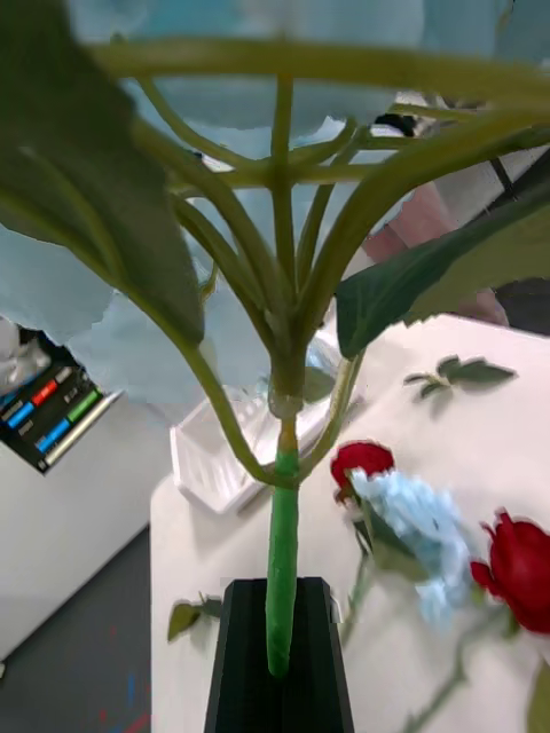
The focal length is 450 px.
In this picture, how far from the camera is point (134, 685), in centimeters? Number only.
181.2
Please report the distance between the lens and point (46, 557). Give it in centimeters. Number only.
262.6
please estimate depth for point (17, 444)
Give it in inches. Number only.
70.0
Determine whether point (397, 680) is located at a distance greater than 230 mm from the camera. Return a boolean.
true
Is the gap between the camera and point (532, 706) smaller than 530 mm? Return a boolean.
true
